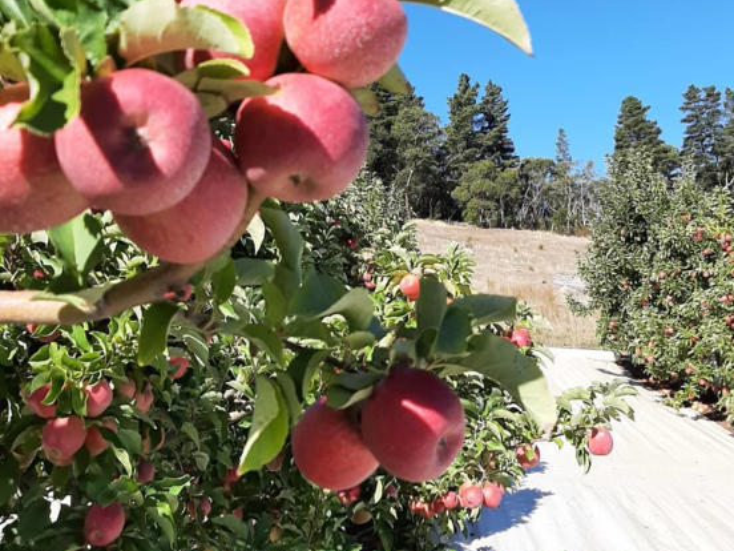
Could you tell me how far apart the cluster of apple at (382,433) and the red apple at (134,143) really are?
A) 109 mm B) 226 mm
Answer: B)
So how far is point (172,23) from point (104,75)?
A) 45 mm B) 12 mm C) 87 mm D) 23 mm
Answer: A)
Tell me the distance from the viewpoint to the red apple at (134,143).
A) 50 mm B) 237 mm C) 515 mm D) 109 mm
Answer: C)
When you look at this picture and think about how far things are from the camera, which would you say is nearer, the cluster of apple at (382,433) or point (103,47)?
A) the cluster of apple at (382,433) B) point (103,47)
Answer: B)
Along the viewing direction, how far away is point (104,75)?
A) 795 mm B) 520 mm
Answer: B)
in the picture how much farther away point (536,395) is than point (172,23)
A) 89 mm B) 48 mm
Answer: A)
